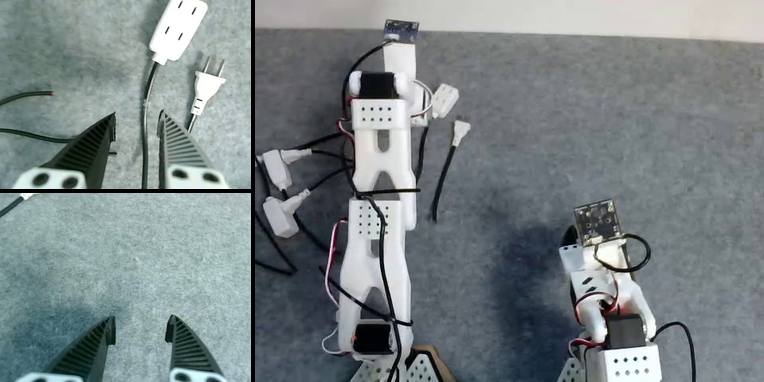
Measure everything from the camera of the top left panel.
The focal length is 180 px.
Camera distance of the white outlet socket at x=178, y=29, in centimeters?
Roughly 16.7 cm

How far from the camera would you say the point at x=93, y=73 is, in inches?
Roughly 8.3 in

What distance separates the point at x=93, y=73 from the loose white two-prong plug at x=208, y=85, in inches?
Roughly 5.0 in

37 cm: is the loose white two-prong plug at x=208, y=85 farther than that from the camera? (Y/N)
N

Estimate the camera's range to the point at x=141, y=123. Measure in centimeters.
Roughly 19.9 cm

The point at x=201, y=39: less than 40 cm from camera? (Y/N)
Y

